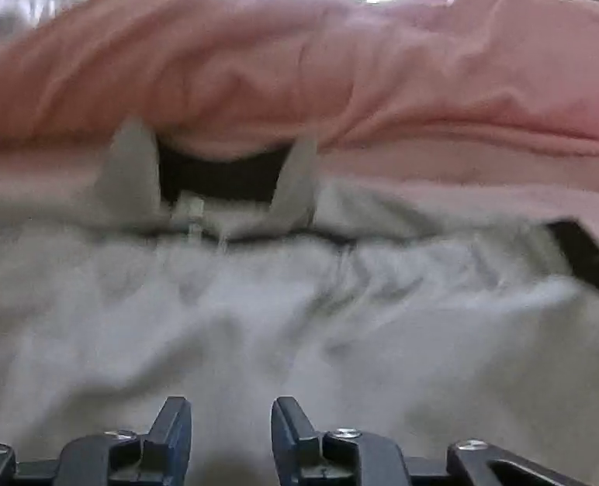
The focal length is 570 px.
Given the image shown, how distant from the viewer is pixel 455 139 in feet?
1.96

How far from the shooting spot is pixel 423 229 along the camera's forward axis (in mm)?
368

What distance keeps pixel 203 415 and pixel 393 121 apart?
1.589ft

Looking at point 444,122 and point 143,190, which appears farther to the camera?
point 444,122

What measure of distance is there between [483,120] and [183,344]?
0.50 meters

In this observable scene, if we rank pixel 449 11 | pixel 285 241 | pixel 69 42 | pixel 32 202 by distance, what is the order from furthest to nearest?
pixel 449 11
pixel 69 42
pixel 32 202
pixel 285 241

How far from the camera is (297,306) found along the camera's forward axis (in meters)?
0.26

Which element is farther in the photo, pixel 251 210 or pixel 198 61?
pixel 198 61

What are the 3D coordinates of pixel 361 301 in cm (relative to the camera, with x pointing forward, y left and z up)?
(27.5, -3.0, -2.7)

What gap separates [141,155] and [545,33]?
1.789ft

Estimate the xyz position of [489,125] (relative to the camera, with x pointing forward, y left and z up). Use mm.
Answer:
(613, -212, 130)

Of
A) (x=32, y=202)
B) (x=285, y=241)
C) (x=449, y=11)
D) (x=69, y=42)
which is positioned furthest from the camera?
(x=449, y=11)

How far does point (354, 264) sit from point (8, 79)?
18.19 inches

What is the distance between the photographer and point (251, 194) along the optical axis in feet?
1.41

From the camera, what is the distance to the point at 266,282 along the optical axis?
0.29 meters

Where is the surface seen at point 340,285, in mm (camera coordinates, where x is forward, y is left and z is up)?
(286, -20, -21)

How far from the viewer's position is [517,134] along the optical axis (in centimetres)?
60.0

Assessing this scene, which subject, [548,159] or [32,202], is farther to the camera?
[548,159]

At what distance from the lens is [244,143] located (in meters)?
0.60

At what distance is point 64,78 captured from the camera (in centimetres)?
56.2

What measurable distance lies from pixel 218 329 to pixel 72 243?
0.15 meters

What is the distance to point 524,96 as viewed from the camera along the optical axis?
0.62m

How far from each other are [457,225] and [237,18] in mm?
382
